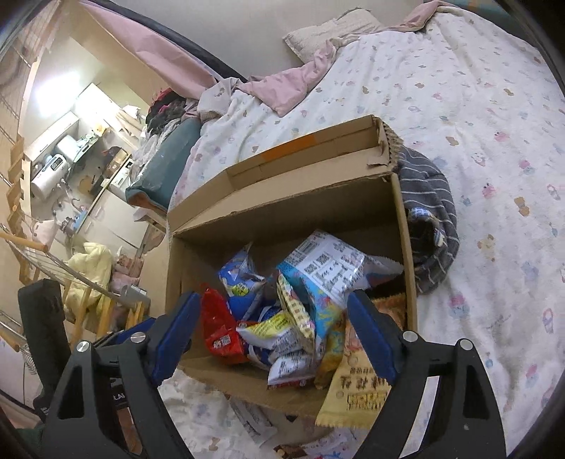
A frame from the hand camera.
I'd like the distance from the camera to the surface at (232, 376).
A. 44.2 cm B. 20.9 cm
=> B.
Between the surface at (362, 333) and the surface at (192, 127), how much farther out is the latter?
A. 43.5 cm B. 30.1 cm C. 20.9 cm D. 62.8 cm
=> D.
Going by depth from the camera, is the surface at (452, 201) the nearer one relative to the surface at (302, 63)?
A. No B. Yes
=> B.
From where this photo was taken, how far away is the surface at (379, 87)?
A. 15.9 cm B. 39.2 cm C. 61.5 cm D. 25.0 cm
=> B.
